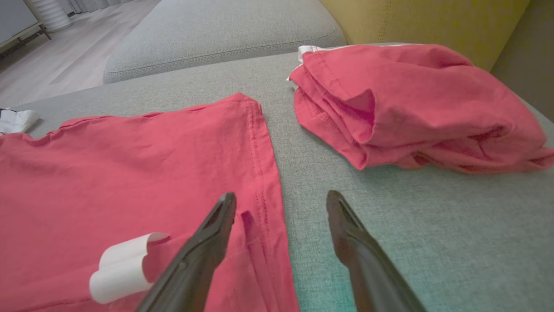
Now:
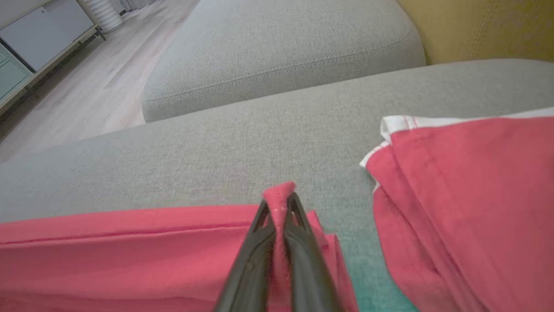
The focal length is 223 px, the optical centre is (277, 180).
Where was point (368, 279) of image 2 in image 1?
[288, 132]
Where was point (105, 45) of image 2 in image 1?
[50, 44]
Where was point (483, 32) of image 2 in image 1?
[383, 29]
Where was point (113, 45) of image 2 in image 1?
[60, 44]
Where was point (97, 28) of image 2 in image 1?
[41, 26]
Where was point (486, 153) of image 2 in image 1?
[351, 55]
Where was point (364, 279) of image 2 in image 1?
[285, 132]
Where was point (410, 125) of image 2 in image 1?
[314, 49]
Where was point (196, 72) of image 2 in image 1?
[160, 49]
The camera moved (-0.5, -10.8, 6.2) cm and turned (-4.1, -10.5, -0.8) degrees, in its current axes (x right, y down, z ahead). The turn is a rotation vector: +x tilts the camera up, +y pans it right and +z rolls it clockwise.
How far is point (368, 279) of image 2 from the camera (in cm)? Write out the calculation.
Match in image 1: (288, 132)
Lens distortion: small
Without the rotation = (288, 132) rotated by (4.1, 10.5, 0.8) degrees = (331, 114)
Disparity in y = 114 − 279 = -165 px
Pixels from centre = 114 − 180 = -66 px
Depth = (focal length × move down − pixels from centre × move ahead) ÷ disparity = (223 × (-10.8) − (-66) × 6.2) ÷ (-165) = (-2408.4 − (-409.2)) ÷ (-165) = -1999.2 ÷ (-165) = 12.1 cm
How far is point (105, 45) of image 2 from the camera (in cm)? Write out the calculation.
Match in image 1: (50, 44)
Lens distortion: too large to triangulate
Depth by eye ≈ 214.4 cm
